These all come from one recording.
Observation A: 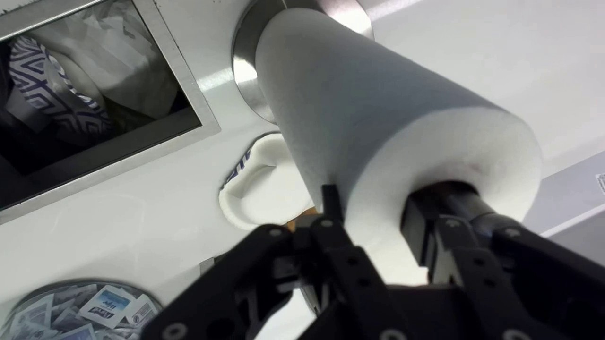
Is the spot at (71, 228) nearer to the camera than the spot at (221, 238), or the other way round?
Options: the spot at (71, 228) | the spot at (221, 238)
the spot at (71, 228)
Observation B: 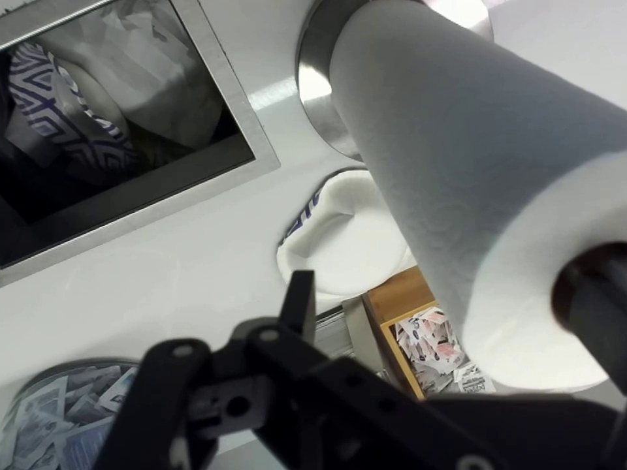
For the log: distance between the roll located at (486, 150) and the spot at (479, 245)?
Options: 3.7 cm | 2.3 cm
3.7 cm
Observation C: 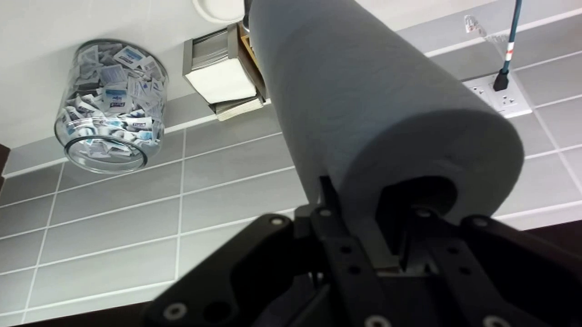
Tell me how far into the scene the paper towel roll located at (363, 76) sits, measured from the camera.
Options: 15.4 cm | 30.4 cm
15.4 cm
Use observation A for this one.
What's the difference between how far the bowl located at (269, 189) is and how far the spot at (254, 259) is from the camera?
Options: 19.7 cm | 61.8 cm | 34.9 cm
34.9 cm
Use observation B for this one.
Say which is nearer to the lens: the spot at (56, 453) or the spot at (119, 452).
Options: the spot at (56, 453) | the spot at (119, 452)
the spot at (119, 452)
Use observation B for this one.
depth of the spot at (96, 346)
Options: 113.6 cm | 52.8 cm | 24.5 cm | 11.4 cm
52.8 cm
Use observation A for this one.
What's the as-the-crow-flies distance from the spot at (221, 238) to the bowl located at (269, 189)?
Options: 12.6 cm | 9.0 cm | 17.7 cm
12.6 cm
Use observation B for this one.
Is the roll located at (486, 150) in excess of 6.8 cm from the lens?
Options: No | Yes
Yes
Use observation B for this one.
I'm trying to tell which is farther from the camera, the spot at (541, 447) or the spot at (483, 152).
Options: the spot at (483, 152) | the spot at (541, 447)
the spot at (483, 152)
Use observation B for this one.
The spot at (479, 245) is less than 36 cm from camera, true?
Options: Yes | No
Yes
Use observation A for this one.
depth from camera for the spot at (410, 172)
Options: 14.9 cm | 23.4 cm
14.9 cm
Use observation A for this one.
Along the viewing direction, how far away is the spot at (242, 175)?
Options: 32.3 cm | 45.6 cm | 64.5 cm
45.6 cm
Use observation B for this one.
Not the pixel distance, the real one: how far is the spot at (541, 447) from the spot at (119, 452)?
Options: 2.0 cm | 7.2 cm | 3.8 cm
7.2 cm
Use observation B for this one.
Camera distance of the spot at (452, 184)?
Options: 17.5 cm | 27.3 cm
17.5 cm
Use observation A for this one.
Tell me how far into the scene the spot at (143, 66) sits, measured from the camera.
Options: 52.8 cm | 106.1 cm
52.8 cm
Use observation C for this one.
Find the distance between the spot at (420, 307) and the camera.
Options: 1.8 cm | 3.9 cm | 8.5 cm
8.5 cm
